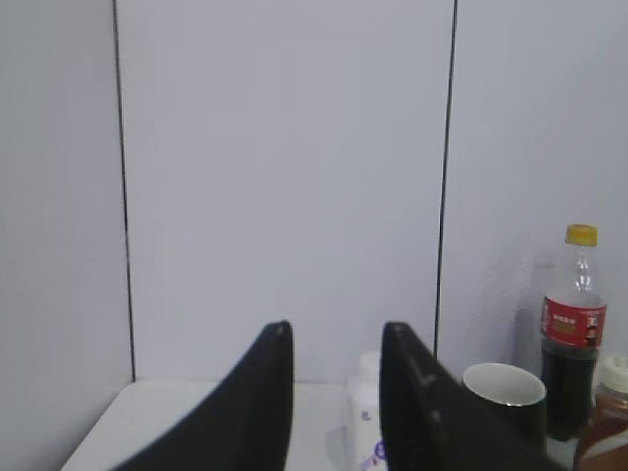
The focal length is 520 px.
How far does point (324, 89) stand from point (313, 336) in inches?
12.31

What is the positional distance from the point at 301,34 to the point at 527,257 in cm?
38.8

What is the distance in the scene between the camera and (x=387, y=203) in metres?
0.648

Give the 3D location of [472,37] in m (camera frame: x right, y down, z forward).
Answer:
(0.185, -0.231, 0.606)

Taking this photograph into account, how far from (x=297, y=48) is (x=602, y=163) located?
392 millimetres

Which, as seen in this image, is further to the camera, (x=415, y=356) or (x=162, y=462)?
(x=415, y=356)

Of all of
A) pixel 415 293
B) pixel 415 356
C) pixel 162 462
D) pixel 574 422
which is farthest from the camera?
pixel 415 293

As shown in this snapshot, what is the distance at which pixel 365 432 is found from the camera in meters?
0.486

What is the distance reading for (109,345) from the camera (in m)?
0.650

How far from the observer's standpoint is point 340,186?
647 millimetres

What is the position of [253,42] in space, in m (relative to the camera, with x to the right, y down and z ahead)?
(-0.071, -0.228, 0.618)

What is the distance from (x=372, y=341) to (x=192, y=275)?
24.6cm

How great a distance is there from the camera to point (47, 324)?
54.0 cm

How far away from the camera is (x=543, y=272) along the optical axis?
659 mm

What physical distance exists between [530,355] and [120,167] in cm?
57.0

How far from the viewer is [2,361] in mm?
483

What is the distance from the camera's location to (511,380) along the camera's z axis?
558mm

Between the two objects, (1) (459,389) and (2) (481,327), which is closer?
(1) (459,389)

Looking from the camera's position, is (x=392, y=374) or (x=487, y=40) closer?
(x=392, y=374)

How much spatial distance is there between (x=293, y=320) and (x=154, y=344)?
184 millimetres

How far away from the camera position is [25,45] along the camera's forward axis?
0.490m

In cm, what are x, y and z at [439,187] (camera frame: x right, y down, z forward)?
(15.5, -5.9, 64.2)

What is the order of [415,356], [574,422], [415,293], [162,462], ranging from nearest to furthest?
1. [162,462]
2. [415,356]
3. [574,422]
4. [415,293]
